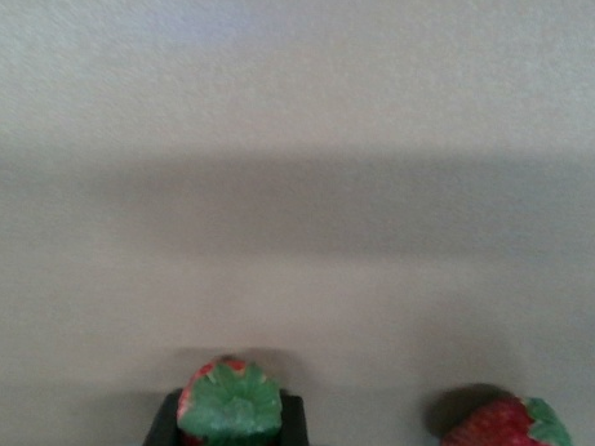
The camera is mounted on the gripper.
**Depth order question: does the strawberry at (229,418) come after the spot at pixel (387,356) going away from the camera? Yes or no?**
no

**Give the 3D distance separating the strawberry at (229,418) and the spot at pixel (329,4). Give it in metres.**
0.112 metres

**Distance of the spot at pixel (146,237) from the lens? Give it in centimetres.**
14.0 centimetres

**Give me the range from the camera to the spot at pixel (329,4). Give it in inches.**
5.2 inches

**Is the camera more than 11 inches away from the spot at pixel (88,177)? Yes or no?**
no

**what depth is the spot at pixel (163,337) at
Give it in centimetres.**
14.8 centimetres

